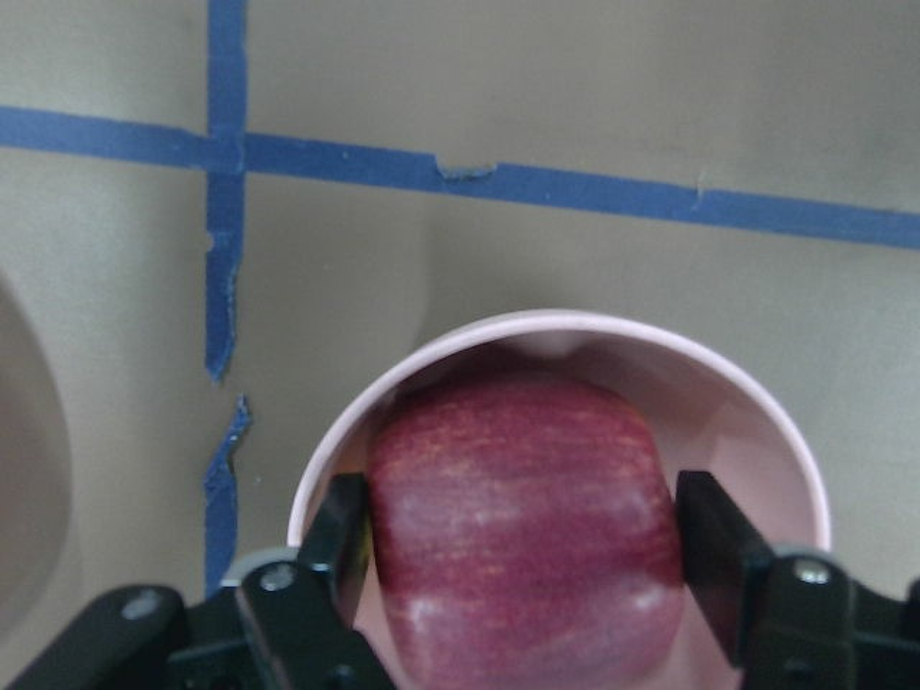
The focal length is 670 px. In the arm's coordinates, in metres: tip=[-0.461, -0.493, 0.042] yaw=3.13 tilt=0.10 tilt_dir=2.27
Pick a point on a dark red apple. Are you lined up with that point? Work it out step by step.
Dark red apple: at (528, 546)
Going straight down, the gripper lands at: (519, 505)
Error right in the picture ≈ -0.002 m
Error up in the picture ≈ 0.006 m, after correcting for the viewing angle (in raw pixels, the point is below the landing spot)
Picture right, in the arm's axes = (cos(yaw), sin(yaw)) = (cos(3.13), sin(3.13)) = (-1.000, 0.012)
Picture up, in the arm's axes = (-sin(yaw), cos(yaw)) = (-0.012, -1.000)
Move = error right × picture right + error up × picture up = -0.002 × (-1.000, 0.012) + 0.006 × (-0.012, -1.000) = (0.002, -0.006) m
New position = tip + move = (-0.461, -0.493) + (0.002, -0.006) = (-0.459, -0.499) m
Length of the move = √(0.002² + (-0.006)²) = 0.006 m
Lined up (within 0.02 m)? 0.006 < 0.02, so yes
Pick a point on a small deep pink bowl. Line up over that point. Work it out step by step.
Small deep pink bowl: at (713, 417)
Going straight down, the gripper lands at: (519, 505)
Error right in the picture ≈ 0.058 m
Error up in the picture ≈ 0.008 m
Picture right, in the arm's axes = (cos(yaw), sin(yaw)) = (cos(3.13), sin(3.13)) = (-1.000, 0.012)
Picture up, in the arm's axes = (-sin(yaw), cos(yaw)) = (-0.012, -1.000)
Move = error right × picture right + error up × picture up = 0.058 × (-1.000, 0.012) + 0.008 × (-0.012, -1.000) = (-0.058, -0.007) m
New position = tip + move = (-0.461, -0.493) + (-0.058, -0.007) = (-0.519, -0.500) m
Length of the move = √((-0.058)² + (-0.007)²) = 0.058 m
Lined up already (within 0.02 m)? 0.058 ≥ 0.02, so no
